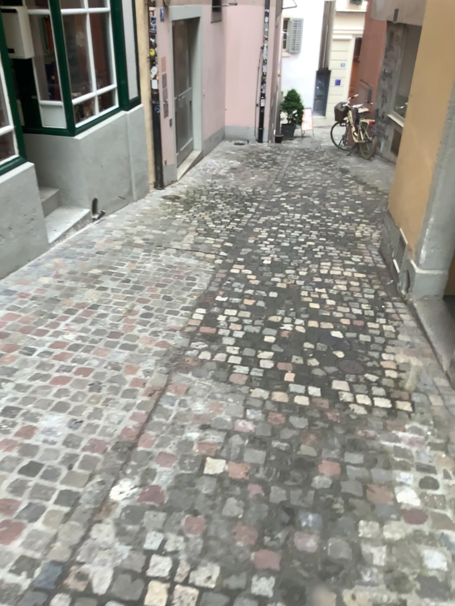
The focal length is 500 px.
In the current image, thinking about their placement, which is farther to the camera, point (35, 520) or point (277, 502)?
point (277, 502)

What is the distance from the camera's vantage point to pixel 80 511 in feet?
6.34

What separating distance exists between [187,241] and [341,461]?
307 cm

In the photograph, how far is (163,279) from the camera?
159 inches

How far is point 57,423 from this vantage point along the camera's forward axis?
93.2 inches

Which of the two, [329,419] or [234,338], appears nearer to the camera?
[329,419]

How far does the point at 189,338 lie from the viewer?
3203 mm

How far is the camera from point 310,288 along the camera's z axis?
13.3 ft

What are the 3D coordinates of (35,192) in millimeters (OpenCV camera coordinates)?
(-1594, -875, 4184)

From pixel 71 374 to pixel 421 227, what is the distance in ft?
8.66

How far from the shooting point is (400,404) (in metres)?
2.70

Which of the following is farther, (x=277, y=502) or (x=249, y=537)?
(x=277, y=502)

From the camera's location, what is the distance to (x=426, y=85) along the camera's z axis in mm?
3627

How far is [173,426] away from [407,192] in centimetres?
262

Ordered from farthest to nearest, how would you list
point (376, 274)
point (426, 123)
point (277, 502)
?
point (376, 274), point (426, 123), point (277, 502)

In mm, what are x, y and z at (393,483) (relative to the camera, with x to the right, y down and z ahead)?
(717, 803, 2156)

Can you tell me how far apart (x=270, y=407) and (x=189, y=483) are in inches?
26.4

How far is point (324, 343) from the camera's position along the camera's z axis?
327 centimetres

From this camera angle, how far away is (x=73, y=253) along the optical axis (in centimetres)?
437

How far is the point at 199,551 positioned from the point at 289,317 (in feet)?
6.59

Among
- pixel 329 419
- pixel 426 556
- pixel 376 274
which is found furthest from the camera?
pixel 376 274

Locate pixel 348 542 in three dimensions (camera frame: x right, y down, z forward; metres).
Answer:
(0.45, 0.92, 1.87)

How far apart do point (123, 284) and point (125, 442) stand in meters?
1.79
